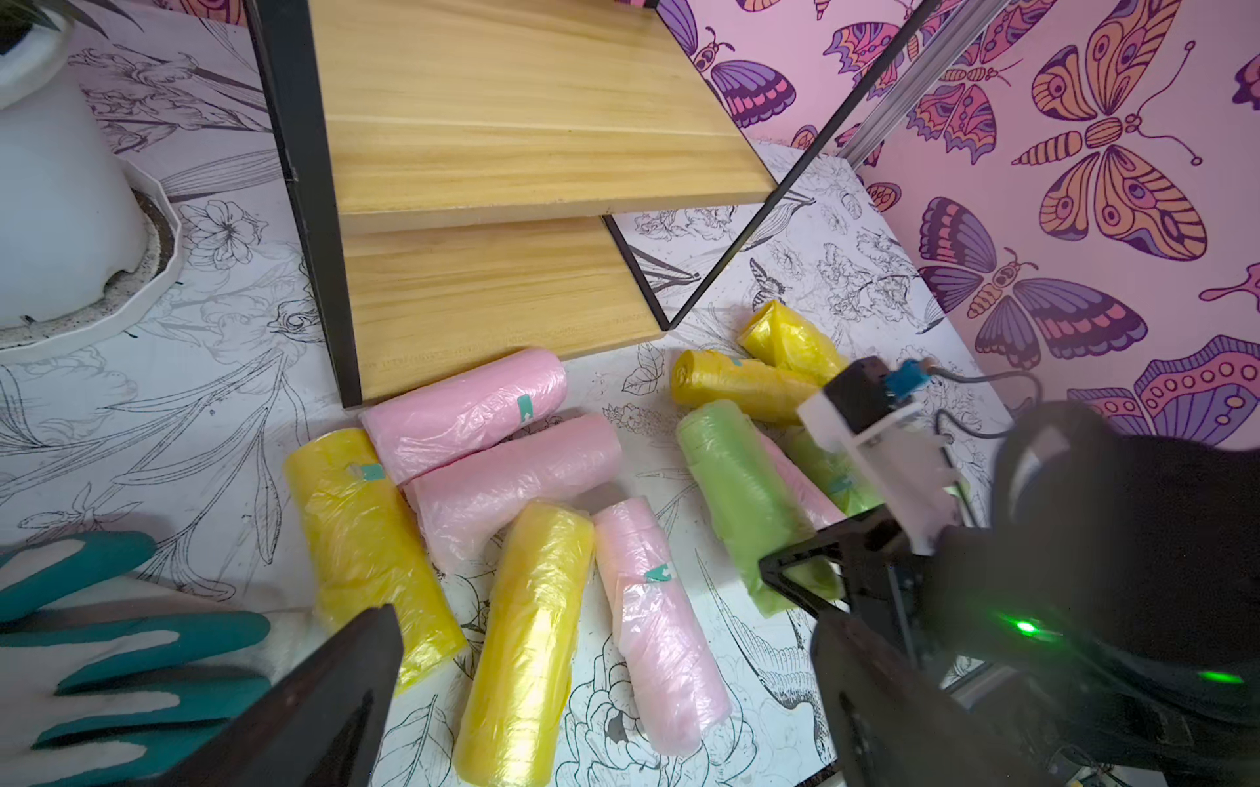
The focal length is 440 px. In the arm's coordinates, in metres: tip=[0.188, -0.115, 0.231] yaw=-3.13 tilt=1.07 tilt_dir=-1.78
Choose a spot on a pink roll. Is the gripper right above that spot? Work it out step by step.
Pink roll: pixel (461, 414)
Going straight down, the gripper lands at: (485, 663)
Error right in the image ≈ -0.036 m
Error up in the image ≈ 0.134 m
Image right, in the arm's axes = (cos(yaw), sin(yaw)) = (cos(-3.13), sin(-3.13)) = (-1.000, -0.012)
Image up, in the arm's axes = (-sin(yaw), cos(yaw)) = (0.012, -1.000)
Move = error right * image right + error up * image up = -0.036 * (-1.000, -0.012) + 0.134 * (0.012, -1.000) = (0.038, -0.134) m
Goal = tip + move = (0.188, -0.115) + (0.038, -0.134) = (0.226, -0.249) m
Length of the move = sqrt(0.038^2 + (-0.134)^2) = 0.139 m
Lined up (within 0.02 m)? 0.139 >= 0.02, so no
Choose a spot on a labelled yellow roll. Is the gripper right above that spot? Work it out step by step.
Labelled yellow roll: pixel (711, 375)
Going straight down, the gripper lands at: (485, 663)
Error right in the image ≈ 0.164 m
Error up in the image ≈ 0.206 m
Image right, in the arm's axes = (cos(yaw), sin(yaw)) = (cos(-3.13), sin(-3.13)) = (-1.000, -0.012)
Image up, in the arm's axes = (-sin(yaw), cos(yaw)) = (0.012, -1.000)
Move = error right * image right + error up * image up = 0.164 * (-1.000, -0.012) + 0.206 * (0.012, -1.000) = (-0.162, -0.208) m
Goal = tip + move = (0.188, -0.115) + (-0.162, -0.208) = (0.026, -0.323) m
Length of the move = sqrt((-0.162)^2 + (-0.208)^2) = 0.264 m
Lined up (within 0.02 m)? 0.264 >= 0.02, so no
